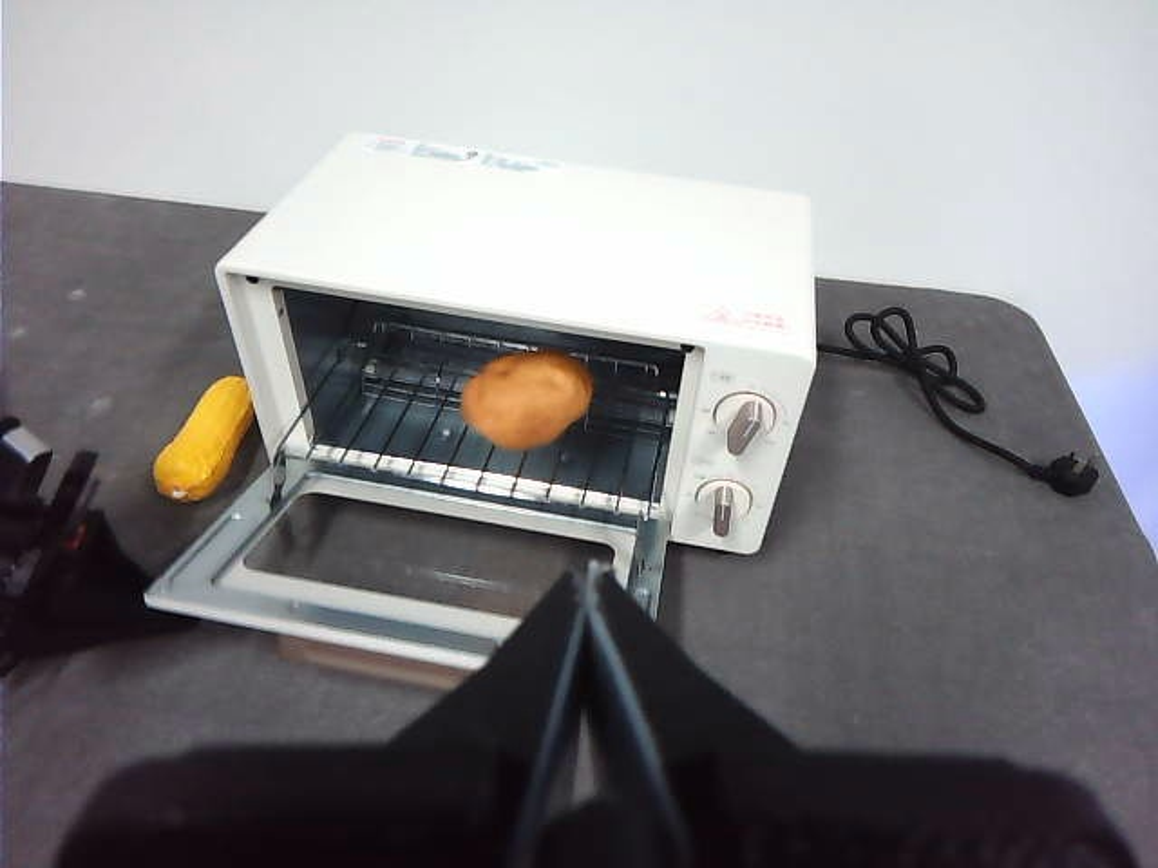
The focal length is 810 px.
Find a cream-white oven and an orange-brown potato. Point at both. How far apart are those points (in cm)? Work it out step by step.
Cream-white oven: pixel (527, 217), depth: about 54.9 cm
Orange-brown potato: pixel (527, 400), depth: about 51.8 cm
Gap in the image plane: about 12.4 cm
Depth gap = 54.9 - 51.8 = 3.1 cm
Distance = sqrt(gap in the image plane^2 + depth gap^2) = sqrt(12.4^2 + 3.1^2) = 12.8 cm
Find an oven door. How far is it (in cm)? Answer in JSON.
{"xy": [389, 563], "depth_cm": 57.8}
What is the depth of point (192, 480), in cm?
58.1
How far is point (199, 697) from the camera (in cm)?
49.3
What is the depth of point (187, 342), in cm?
73.6
